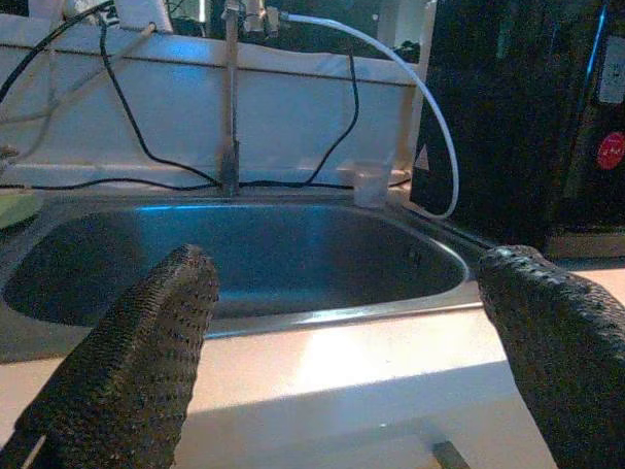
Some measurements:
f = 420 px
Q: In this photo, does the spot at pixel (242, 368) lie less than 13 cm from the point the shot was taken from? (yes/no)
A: no
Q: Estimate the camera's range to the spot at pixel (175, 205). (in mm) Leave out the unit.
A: 620
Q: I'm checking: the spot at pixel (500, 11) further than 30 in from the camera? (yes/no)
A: no
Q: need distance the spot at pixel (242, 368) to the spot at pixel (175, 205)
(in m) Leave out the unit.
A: 0.414
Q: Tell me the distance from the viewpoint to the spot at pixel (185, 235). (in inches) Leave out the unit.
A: 24.9
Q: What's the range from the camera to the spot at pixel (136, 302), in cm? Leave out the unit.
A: 7.4
